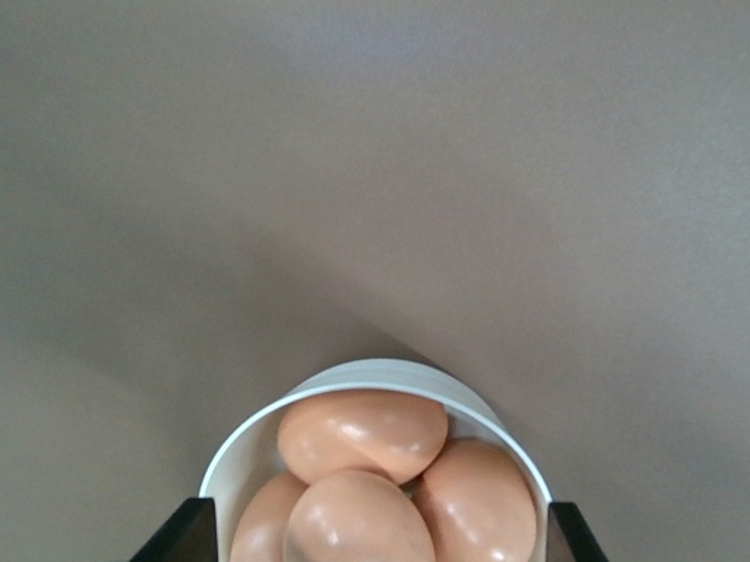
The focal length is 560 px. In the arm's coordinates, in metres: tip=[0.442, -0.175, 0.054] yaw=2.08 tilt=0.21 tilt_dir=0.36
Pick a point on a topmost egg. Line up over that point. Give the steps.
Topmost egg: pixel (359, 556)
Going straight down, the gripper lands at: (386, 513)
Error right in the picture ~ -0.007 m
Error up in the picture ~ -0.008 m
Picture right, in the arm's axes = (cos(yaw), sin(yaw)) = (cos(2.08), sin(2.08)) = (-0.487, 0.873)
Picture up, in the arm's axes = (-sin(yaw), cos(yaw)) = (-0.873, -0.487)
Move = error right * picture right + error up * picture up = -0.007 * (-0.487, 0.873) + (-0.008) * (-0.873, -0.487) = (0.010, -0.002) m
Goal = tip + move = (0.442, -0.175) + (0.010, -0.002) = (0.452, -0.177) m
Distance to move = sqrt(0.010**2 + (-0.002)**2) = 0.010 m
Lined up to begin with (within 0.02 m)? 0.010 < 0.02, so yes
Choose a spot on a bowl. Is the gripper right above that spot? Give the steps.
Bowl: pixel (393, 382)
Going straight down, the gripper lands at: (386, 513)
Error right in the picture ~ 0.000 m
Error up in the picture ~ 0.030 m
Picture right, in the arm's axes = (cos(yaw), sin(yaw)) = (cos(2.08), sin(2.08)) = (-0.487, 0.873)
Picture up, in the arm's axes = (-sin(yaw), cos(yaw)) = (-0.873, -0.487)
Move = error right * picture right + error up * picture up = 0.000 * (-0.487, 0.873) + 0.030 * (-0.873, -0.487) = (-0.026, -0.015) m
Goal = tip + move = (0.442, -0.175) + (-0.026, -0.015) = (0.416, -0.190) m
Distance to move = sqrt((-0.026)**2 + (-0.015)**2) = 0.030 m
Lined up (within 0.02 m)? 0.030 >= 0.02, so no
